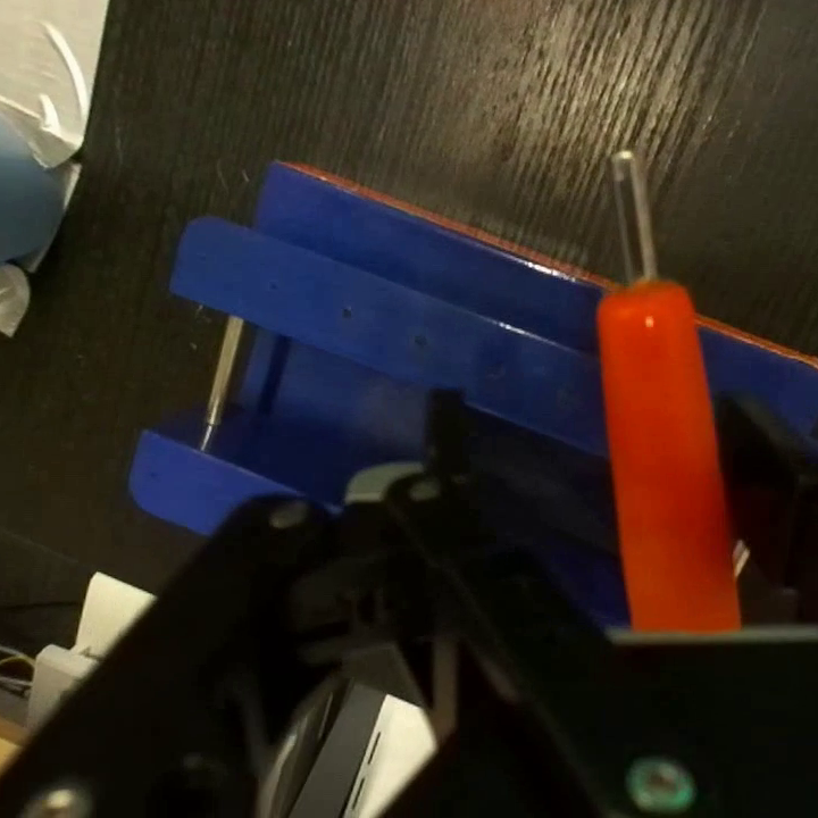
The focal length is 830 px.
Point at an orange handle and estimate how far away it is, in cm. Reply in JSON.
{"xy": [674, 529], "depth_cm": 15.3}
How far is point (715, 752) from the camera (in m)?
0.08
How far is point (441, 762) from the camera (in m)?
0.08
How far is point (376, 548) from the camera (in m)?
0.12
